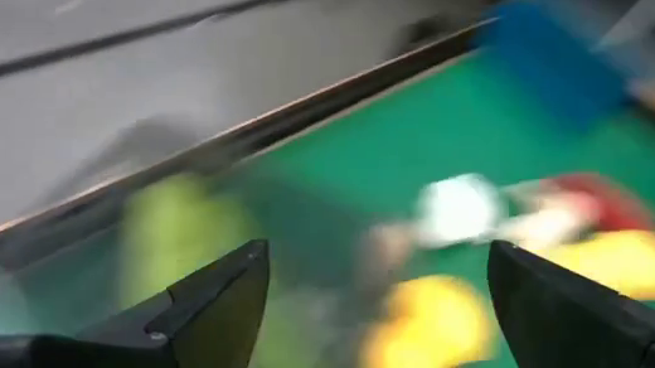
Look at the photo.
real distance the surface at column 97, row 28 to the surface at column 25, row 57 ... 27 centimeters.
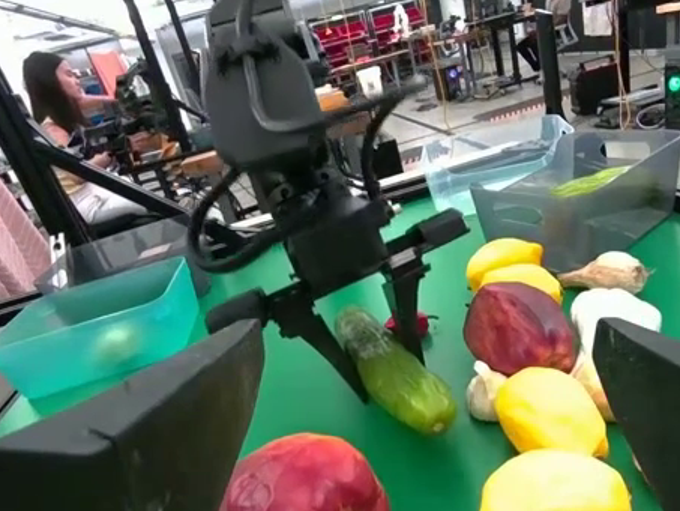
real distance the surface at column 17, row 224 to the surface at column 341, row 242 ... 427 centimeters.
